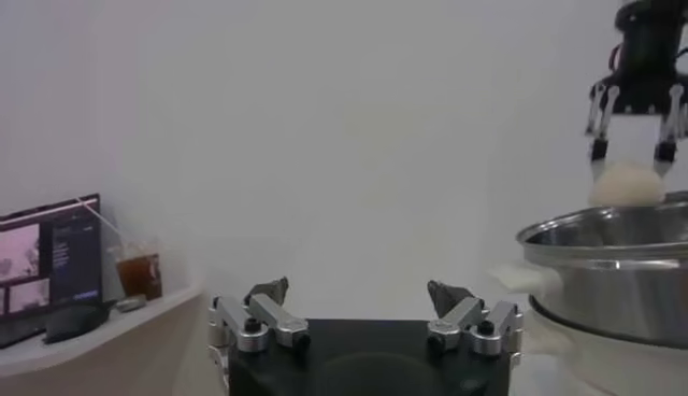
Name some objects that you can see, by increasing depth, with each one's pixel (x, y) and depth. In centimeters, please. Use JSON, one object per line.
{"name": "metal steamer pot", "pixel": [621, 273], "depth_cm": 26.9}
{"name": "white pot", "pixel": [589, 365], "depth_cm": 30.9}
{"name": "black computer mouse", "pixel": [67, 323], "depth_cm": 51.6}
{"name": "laptop", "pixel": [51, 256], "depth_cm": 80.4}

